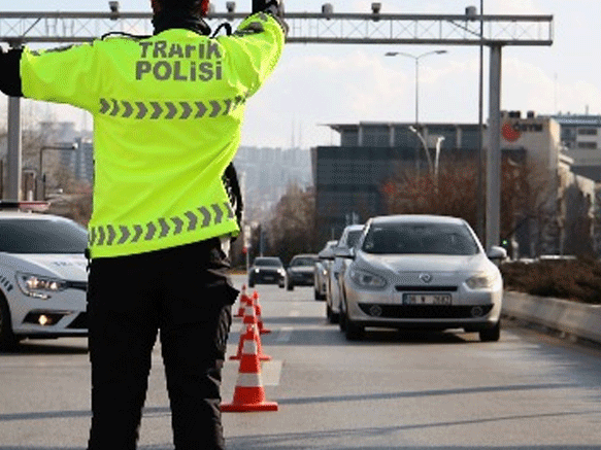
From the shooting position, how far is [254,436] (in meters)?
10.8

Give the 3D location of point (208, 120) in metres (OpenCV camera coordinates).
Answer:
(-0.29, -0.33, 6.11)

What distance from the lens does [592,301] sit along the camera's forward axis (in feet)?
85.6

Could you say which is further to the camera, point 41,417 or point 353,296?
point 353,296

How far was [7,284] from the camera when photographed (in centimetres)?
1851

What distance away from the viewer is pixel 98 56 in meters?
6.07

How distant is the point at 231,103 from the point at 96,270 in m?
0.68

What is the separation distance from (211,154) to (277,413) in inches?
248

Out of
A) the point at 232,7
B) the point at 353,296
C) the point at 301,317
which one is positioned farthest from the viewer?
the point at 232,7

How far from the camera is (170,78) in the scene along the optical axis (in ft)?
19.9

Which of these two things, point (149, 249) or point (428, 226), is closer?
point (149, 249)

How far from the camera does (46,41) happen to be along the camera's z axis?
177 feet

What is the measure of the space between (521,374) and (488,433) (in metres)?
5.58

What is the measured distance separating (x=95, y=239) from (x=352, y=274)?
1730 cm

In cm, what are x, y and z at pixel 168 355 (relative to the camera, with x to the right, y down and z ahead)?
(-42, 41, 609)

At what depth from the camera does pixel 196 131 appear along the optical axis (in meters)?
6.10

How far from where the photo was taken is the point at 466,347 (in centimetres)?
2155

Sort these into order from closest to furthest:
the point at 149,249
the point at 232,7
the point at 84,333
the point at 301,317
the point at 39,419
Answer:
the point at 149,249
the point at 39,419
the point at 84,333
the point at 301,317
the point at 232,7

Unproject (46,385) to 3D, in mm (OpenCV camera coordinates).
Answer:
(-1876, 1191, 14218)

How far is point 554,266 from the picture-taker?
35.4 m

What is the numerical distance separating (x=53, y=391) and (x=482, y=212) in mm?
62112

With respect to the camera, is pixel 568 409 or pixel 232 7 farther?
pixel 232 7

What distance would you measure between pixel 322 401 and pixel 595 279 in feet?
41.1
